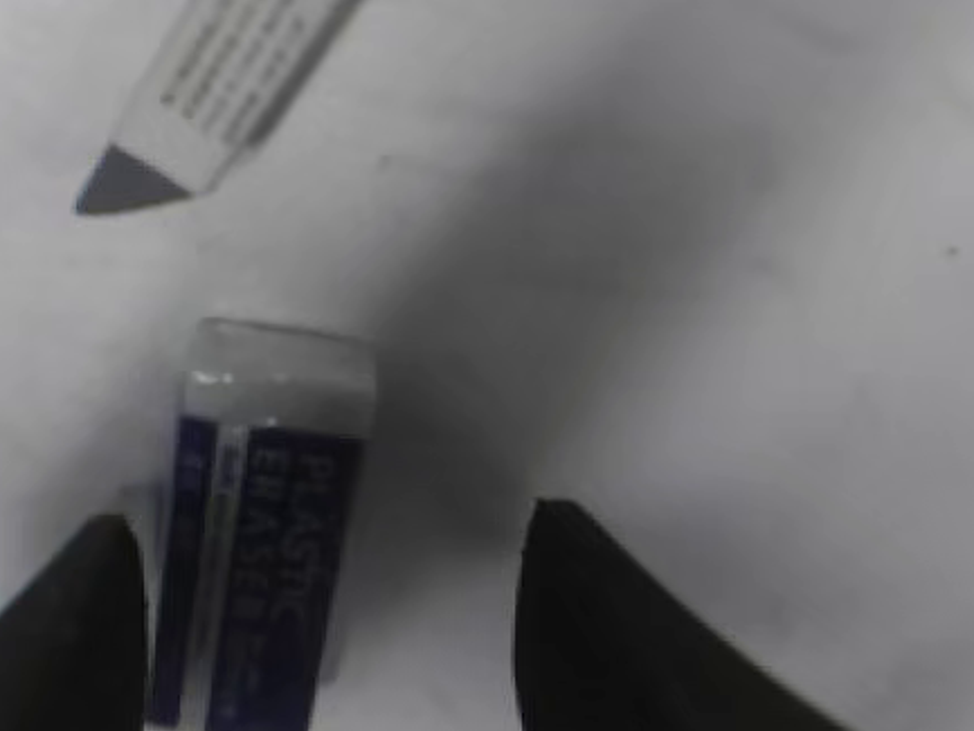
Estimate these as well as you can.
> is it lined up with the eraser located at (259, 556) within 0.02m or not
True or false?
True
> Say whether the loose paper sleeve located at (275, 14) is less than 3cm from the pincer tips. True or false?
False
